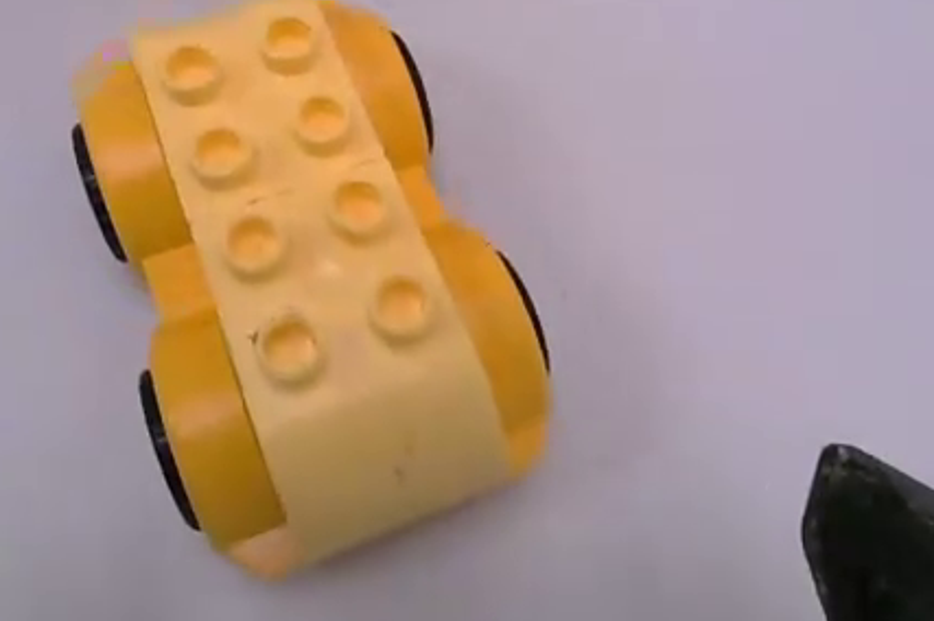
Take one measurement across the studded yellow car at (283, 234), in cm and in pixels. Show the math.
True span ≈ 8.6 cm
Edge pixels: (194, 20), (405, 526)
Span in pixels = sqrt((405 - 194)^2 + (526 - 20)^2) = 548 px
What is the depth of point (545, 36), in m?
0.191
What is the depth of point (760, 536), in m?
0.143
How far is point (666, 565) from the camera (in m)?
0.141
